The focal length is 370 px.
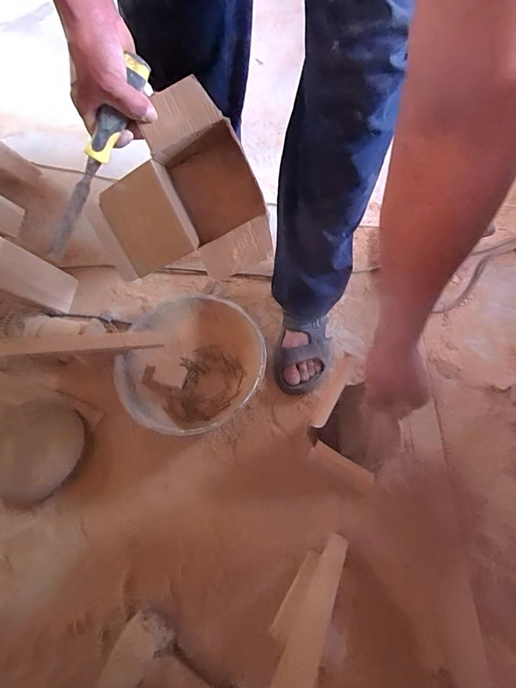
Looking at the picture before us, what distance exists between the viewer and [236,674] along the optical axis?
527mm

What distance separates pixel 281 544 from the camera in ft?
2.008

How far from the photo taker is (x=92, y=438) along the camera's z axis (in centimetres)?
68.1

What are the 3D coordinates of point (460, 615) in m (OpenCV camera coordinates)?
(0.296, 0.392, 0.566)

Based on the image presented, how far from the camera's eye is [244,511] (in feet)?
2.099

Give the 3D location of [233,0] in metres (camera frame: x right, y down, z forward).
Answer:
(-0.037, -0.526, 0.531)

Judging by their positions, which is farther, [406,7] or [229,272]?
[229,272]

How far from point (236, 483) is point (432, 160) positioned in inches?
22.68

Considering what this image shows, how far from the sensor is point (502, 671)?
0.534m

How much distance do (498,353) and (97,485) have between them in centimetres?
79.8

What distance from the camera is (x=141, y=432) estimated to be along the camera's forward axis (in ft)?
2.235

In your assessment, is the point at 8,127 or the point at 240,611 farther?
the point at 8,127

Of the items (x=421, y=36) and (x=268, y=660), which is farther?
(x=268, y=660)

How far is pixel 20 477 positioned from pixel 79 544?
0.149 metres

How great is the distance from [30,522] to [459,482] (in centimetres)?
71.0

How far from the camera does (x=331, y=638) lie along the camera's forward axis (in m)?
0.550

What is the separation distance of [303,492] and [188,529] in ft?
0.645

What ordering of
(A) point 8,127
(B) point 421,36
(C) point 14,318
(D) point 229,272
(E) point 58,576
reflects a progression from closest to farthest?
(B) point 421,36 < (D) point 229,272 < (E) point 58,576 < (C) point 14,318 < (A) point 8,127

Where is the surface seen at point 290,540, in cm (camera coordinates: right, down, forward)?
(5.1, 30.7, 61.3)

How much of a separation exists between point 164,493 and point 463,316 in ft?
2.276

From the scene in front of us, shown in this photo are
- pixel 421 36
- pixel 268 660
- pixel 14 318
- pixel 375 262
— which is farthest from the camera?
pixel 375 262

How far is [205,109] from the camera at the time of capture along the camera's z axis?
1.416 feet

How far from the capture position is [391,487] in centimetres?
65.0
